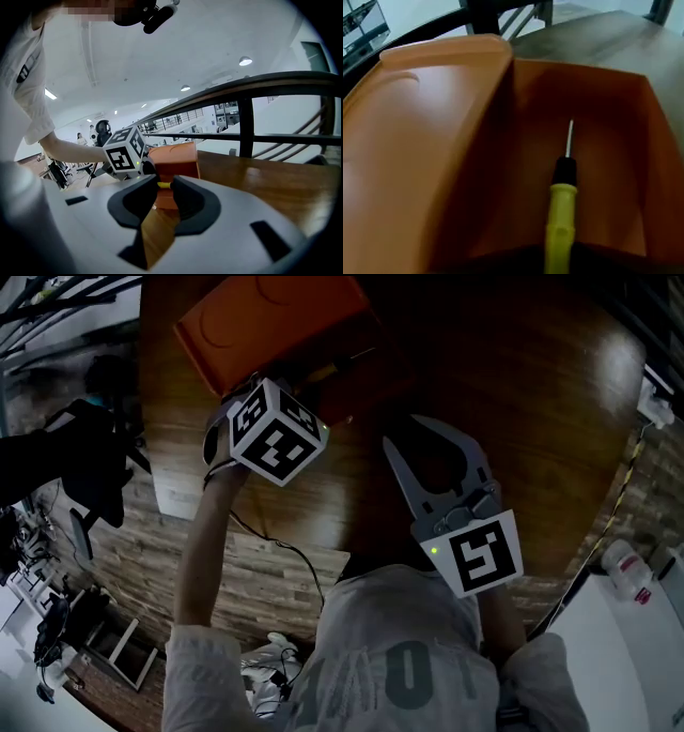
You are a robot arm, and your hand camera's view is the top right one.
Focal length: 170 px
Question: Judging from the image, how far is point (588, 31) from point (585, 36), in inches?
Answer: Close to 1.4 inches.

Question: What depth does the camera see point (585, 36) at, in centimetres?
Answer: About 29.4 centimetres.

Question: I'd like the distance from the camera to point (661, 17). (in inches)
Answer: The camera is 36.7 inches from point (661, 17).

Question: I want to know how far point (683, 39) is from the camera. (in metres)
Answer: Estimated at 0.304 metres.

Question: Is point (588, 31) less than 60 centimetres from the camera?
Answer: yep

